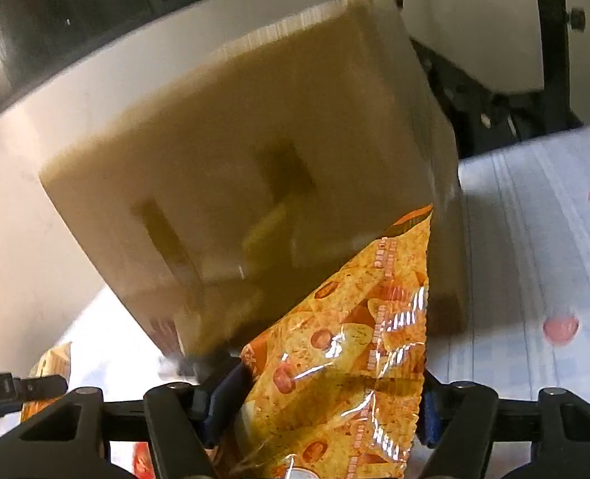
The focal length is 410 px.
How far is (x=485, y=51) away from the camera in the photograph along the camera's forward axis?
113.5 cm

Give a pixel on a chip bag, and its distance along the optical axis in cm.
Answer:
(350, 357), 10.5 cm

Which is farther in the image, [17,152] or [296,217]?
[17,152]

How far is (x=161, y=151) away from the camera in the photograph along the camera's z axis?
251 mm

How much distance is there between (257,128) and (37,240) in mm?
1124

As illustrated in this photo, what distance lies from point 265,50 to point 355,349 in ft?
0.516

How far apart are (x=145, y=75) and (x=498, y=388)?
4.162ft

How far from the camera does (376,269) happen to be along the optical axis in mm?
121

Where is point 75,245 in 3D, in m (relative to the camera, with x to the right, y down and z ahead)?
(-0.655, 0.011, 1.126)

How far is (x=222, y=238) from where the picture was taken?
278 mm

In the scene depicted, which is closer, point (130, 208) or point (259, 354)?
point (259, 354)

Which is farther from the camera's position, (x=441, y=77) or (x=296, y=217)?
(x=441, y=77)

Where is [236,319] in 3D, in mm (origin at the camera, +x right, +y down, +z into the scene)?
(-40, 53, 275)

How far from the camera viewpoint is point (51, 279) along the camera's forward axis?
1094mm

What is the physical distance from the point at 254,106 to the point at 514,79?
121.9cm

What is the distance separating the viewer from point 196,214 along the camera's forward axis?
27.4cm

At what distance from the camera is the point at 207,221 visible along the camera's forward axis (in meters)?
0.274

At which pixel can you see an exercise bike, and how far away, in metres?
[556,66], 0.757 metres

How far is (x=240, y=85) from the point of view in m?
0.211
